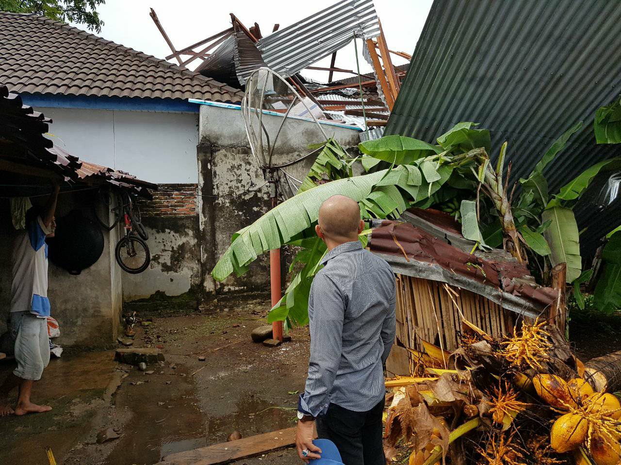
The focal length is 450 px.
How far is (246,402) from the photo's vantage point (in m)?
5.10

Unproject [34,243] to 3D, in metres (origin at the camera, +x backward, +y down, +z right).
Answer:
(-4.40, 0.11, -2.73)

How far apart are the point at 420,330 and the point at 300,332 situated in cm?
438

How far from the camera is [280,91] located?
18.6 ft

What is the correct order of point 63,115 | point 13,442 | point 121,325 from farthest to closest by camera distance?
point 63,115 > point 121,325 > point 13,442

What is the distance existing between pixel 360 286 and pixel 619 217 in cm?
556

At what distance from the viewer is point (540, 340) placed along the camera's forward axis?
290 centimetres

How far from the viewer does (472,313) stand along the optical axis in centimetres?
337

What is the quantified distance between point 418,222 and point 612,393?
1.93 metres

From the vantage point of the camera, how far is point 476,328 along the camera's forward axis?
297cm

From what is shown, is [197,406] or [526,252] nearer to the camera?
[526,252]

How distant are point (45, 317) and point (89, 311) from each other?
1.99m

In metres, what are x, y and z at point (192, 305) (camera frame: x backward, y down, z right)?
(-8.94, 1.46, -2.37)

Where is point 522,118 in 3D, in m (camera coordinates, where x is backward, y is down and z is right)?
(-5.04, -1.29, 2.39)

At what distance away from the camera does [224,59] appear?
11461mm

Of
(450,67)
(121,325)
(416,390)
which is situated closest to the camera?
(416,390)

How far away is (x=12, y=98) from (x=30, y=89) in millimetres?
7506

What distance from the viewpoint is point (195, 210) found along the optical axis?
9016mm

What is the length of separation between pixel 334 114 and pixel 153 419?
7078 mm

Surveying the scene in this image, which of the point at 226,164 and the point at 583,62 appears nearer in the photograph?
the point at 583,62

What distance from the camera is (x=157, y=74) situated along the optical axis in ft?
34.6

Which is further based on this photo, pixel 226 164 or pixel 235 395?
pixel 226 164

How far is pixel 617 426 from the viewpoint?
2426 mm
